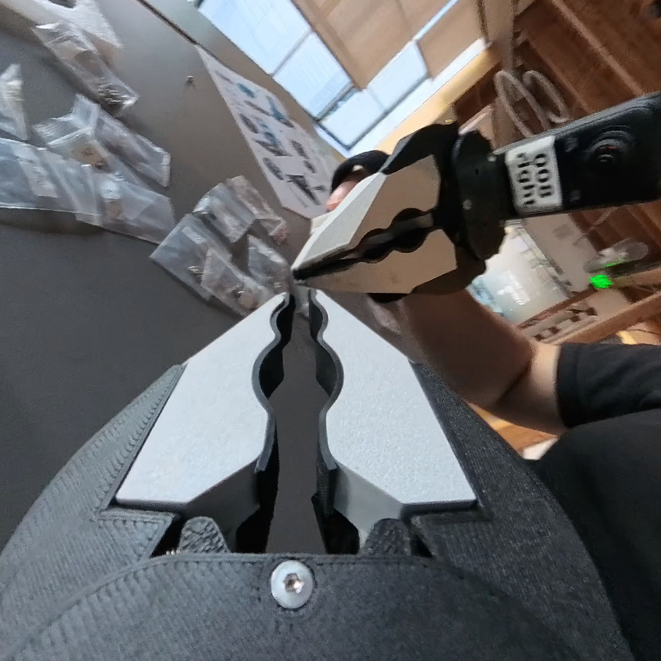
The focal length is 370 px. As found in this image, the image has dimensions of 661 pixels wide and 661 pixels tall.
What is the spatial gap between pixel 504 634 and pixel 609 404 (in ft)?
1.349

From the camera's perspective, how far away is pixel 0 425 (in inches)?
4.33

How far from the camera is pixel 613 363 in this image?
0.390m

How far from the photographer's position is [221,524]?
0.069 metres

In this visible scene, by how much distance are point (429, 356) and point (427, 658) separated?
0.399m

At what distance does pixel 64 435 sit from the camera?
0.404 feet

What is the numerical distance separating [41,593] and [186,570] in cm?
2.2

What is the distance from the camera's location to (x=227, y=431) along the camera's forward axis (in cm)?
7.6

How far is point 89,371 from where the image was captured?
0.465 feet

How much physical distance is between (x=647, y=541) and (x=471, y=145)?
0.837 ft

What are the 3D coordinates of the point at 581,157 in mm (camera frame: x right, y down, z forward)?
(124, -87, 194)

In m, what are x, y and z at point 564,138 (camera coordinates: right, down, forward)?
(0.118, -0.098, 0.197)

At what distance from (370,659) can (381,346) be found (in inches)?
2.73

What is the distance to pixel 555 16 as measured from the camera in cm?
504.2

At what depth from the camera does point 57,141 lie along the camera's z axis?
18.6cm

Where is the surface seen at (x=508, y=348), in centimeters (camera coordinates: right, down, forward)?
(19.3, 1.9, 42.4)

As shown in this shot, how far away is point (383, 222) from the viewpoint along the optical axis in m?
0.173

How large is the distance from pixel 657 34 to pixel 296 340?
17.670 ft
